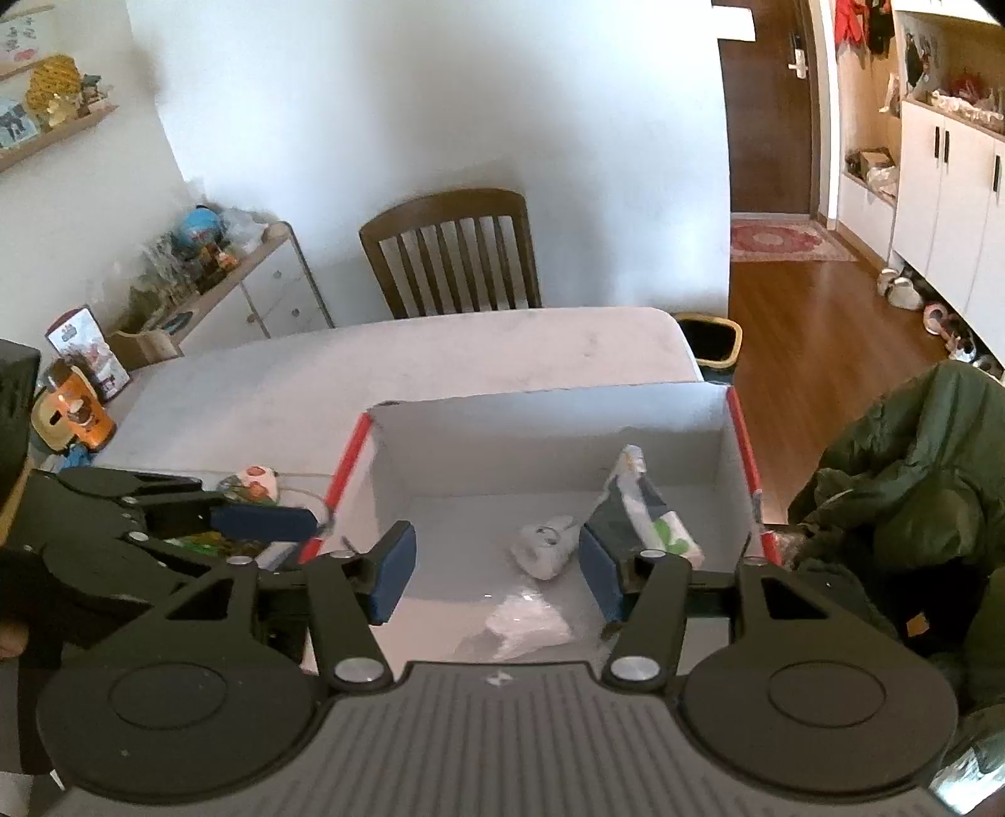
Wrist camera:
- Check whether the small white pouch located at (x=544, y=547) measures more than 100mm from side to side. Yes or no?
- No.
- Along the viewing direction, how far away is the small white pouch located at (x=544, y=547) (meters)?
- 0.33m.
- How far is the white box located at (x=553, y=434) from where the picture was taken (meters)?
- 0.34m.
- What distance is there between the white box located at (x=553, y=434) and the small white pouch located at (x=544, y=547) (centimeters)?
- 8cm.
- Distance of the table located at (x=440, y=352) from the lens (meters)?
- 0.58m.
